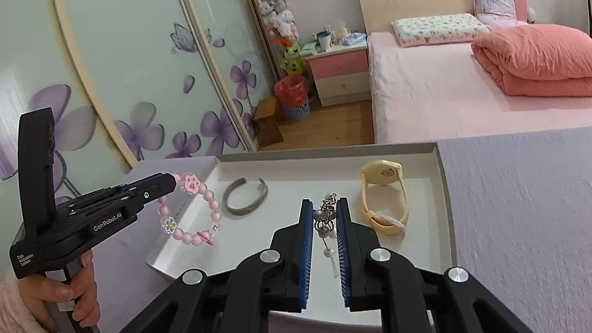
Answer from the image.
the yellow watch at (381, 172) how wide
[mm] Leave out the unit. 52
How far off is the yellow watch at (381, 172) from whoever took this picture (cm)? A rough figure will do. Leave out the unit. 27
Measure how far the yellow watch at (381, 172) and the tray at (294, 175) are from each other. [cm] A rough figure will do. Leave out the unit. 12
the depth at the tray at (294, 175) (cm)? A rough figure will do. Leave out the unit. 34
